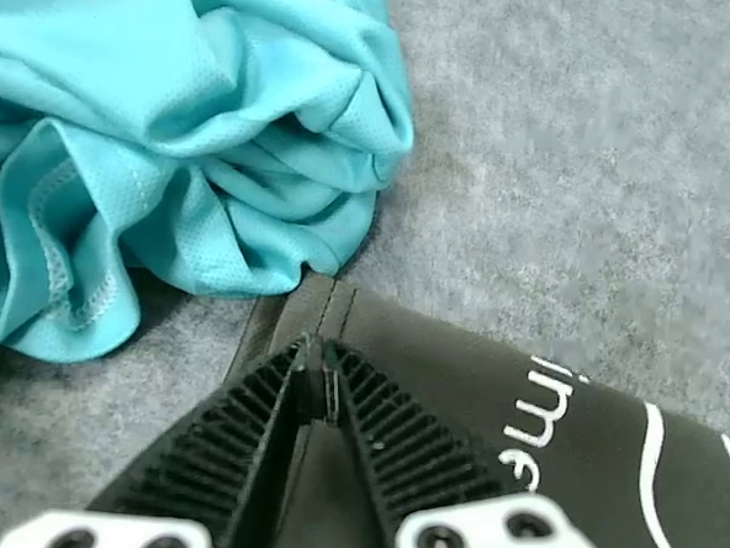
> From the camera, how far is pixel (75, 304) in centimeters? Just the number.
15.6
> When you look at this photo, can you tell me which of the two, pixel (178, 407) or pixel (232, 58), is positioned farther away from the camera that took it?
pixel (178, 407)
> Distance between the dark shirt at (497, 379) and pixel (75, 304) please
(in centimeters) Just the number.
11.8
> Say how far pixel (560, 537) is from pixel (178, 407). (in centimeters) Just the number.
12.0
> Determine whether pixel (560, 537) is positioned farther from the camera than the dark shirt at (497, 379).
nope
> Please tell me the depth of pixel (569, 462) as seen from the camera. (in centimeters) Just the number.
14.7
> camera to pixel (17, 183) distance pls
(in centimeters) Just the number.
13.5
